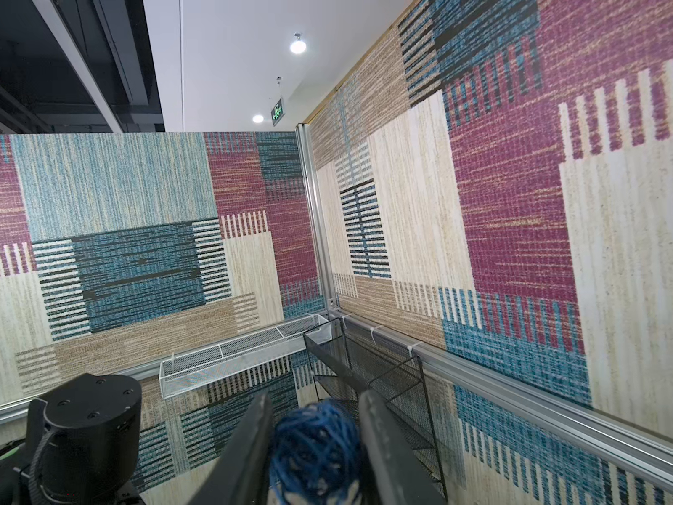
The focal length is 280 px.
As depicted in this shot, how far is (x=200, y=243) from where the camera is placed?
0.74 metres

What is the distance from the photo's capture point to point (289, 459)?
0.08m

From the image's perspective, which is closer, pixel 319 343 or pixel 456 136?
pixel 456 136

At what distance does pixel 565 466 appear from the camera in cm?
43.0

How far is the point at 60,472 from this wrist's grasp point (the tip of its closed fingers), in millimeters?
215

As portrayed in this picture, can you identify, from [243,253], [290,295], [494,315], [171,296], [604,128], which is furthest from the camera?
[290,295]

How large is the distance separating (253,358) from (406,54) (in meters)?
0.71

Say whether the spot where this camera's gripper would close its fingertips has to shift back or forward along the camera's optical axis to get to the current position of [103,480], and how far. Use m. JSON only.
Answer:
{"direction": "forward", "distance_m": 0.090}

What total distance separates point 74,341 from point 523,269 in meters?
0.90

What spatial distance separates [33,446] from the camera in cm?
18.7

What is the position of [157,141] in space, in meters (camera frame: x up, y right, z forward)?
(0.262, -0.457, 0.687)

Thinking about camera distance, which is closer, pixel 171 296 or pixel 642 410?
pixel 642 410

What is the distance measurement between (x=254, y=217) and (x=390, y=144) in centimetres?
44.1

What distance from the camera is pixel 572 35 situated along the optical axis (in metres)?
0.31

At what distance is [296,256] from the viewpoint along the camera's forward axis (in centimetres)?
88.1

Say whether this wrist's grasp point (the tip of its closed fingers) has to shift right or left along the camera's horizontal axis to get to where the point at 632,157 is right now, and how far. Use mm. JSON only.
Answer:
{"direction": "right", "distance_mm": 294}

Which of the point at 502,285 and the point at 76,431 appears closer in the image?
the point at 76,431

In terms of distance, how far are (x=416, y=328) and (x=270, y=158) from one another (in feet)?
1.96

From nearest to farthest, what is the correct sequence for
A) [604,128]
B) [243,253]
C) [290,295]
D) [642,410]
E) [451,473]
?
[604,128], [642,410], [451,473], [243,253], [290,295]

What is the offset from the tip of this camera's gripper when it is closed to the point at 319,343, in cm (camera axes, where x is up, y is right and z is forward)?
(-18.9, -4.7, 70.4)

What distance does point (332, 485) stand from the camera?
7.9 cm

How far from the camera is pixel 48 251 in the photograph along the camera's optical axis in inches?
23.03

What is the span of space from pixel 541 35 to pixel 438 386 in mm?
558

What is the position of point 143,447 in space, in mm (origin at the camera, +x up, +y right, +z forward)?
(-456, -487, 681)

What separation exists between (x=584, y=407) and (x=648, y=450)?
0.06 meters

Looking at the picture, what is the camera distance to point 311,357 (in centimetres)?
91.0

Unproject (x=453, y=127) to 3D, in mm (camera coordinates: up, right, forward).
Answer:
(176, 174, 441)
